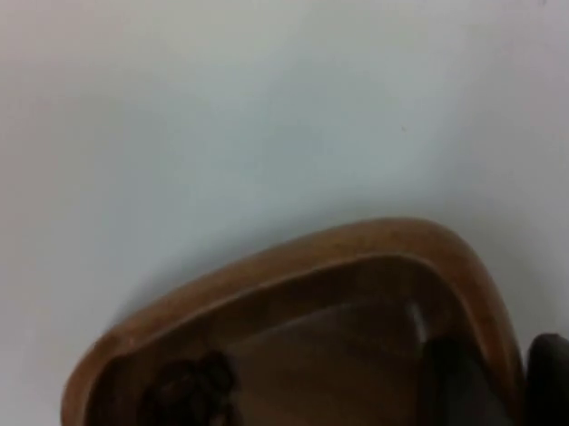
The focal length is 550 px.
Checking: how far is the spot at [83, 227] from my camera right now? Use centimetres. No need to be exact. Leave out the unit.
14
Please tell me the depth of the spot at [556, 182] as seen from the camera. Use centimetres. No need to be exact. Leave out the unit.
14
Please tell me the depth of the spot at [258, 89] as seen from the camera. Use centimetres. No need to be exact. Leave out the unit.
15
